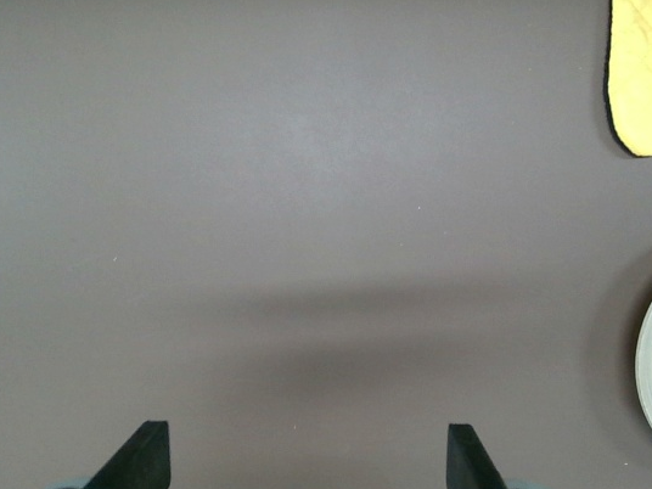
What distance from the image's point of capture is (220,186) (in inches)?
20.48

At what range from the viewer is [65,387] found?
54.9cm

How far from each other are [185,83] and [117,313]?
0.874ft

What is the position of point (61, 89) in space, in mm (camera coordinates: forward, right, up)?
(519, -286, 168)

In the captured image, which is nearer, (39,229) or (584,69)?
(584,69)

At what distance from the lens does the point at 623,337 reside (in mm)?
516

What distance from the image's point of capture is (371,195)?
514mm

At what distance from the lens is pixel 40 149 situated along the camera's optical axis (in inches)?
20.68

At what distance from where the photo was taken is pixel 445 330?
52.3cm

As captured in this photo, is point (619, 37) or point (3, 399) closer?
point (619, 37)

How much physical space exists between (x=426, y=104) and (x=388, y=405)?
13.28 inches

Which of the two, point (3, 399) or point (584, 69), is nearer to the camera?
point (584, 69)

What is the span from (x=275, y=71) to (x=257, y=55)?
0.03 m

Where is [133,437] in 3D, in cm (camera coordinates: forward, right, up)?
(13.8, -5.7, -5.7)

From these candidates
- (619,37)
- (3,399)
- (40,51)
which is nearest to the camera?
(619,37)

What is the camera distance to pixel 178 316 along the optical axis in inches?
21.09

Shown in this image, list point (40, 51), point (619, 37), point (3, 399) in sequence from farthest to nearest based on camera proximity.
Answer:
point (3, 399), point (40, 51), point (619, 37)

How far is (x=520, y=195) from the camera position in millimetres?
506

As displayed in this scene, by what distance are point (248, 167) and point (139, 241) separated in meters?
0.15

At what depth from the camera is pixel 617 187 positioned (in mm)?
501

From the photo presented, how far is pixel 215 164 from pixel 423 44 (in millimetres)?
256

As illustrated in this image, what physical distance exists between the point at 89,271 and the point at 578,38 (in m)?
0.59

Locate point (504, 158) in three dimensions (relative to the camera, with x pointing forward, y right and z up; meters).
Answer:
(0.504, 0.193, 0.093)
